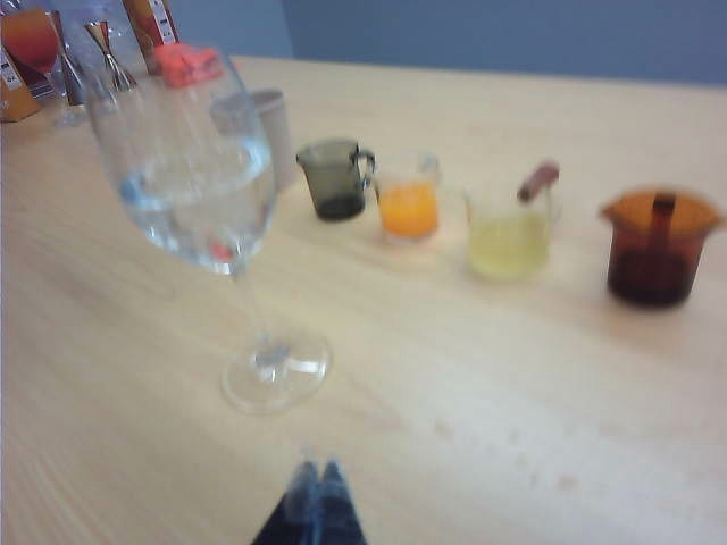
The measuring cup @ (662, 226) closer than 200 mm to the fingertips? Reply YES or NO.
NO
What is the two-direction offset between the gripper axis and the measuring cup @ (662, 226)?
right: 180 mm; down: 58 mm
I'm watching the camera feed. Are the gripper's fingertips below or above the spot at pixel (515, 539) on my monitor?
above
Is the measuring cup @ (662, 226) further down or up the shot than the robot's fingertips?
up
